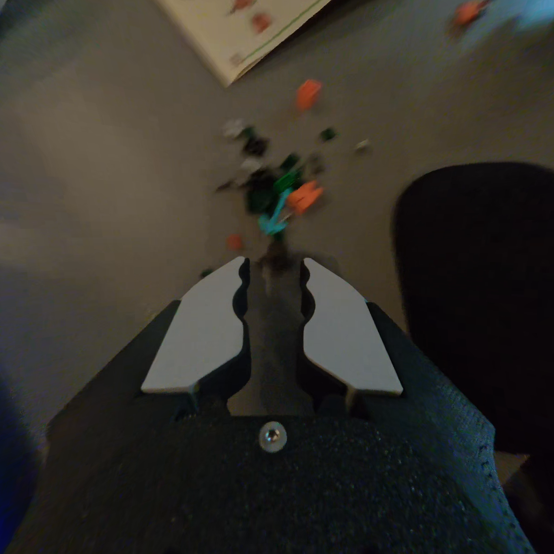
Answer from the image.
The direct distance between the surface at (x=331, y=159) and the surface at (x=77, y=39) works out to 264 mm.
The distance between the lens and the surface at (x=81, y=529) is 37 mm.
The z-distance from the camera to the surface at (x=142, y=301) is 165 mm.
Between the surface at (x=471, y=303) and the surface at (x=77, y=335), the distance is 260 mm.
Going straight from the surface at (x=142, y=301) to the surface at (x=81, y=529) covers 145 mm.
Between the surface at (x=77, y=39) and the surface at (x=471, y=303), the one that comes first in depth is the surface at (x=471, y=303).
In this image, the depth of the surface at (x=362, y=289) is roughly 165 mm.
